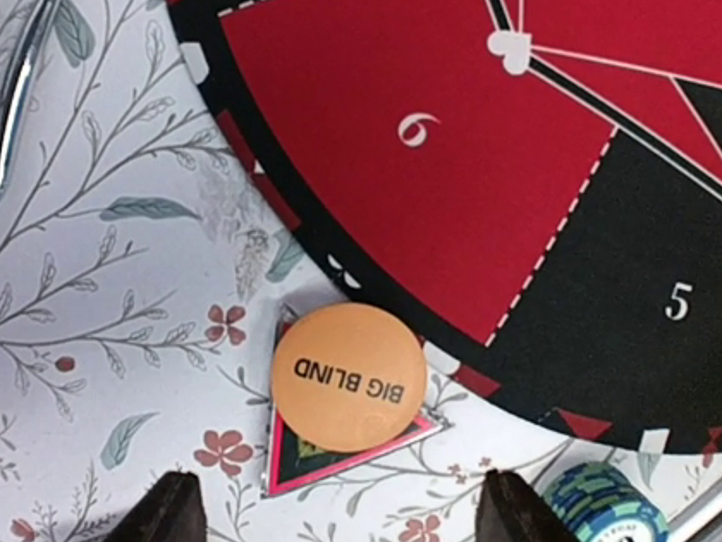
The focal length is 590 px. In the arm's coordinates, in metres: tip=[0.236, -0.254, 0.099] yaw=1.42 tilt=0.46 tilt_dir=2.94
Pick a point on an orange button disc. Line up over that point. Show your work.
Orange button disc: pixel (349, 375)
Going straight down, the gripper lands at: (336, 377)
Error right in the picture ≈ 0.004 m
Error up in the picture ≈ 0.001 m
Picture right, in the arm's axes = (cos(yaw), sin(yaw)) = (cos(1.42), sin(1.42)) = (0.150, 0.989)
Picture up, in the arm's axes = (-sin(yaw), cos(yaw)) = (-0.989, 0.150)
Move = error right × picture right + error up × picture up = 0.004 × (0.150, 0.989) + 0.001 × (-0.989, 0.150) = (0.000, 0.004) m
New position = tip + move = (0.236, -0.254) + (0.000, 0.004) = (0.236, -0.250) m
Length of the move = √(0.000² + 0.004²) = 0.004 m
Lined up already (within 0.02 m)? 0.004 < 0.02, so yes
